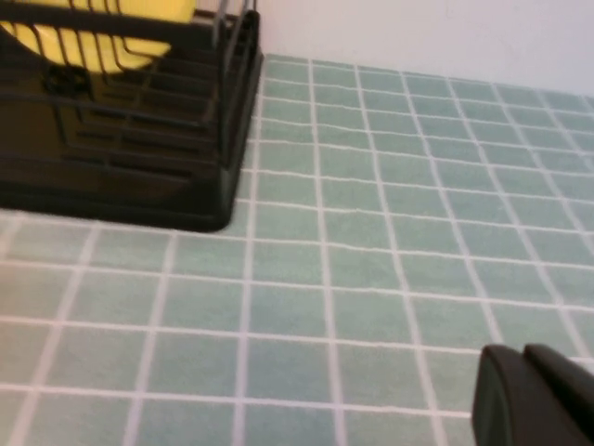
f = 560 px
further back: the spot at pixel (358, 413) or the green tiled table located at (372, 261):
The green tiled table located at (372, 261).
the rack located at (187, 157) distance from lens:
40.3 cm.
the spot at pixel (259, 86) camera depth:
56.0 cm.
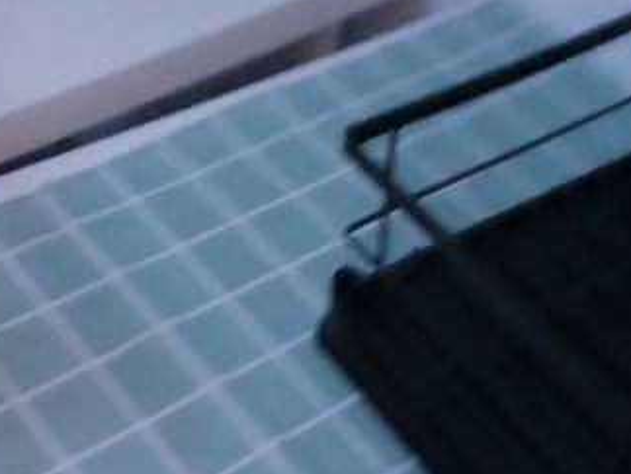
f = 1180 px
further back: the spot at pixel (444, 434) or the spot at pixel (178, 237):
The spot at pixel (178, 237).
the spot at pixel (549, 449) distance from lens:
55.7 cm.
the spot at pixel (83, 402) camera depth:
60.7 cm.
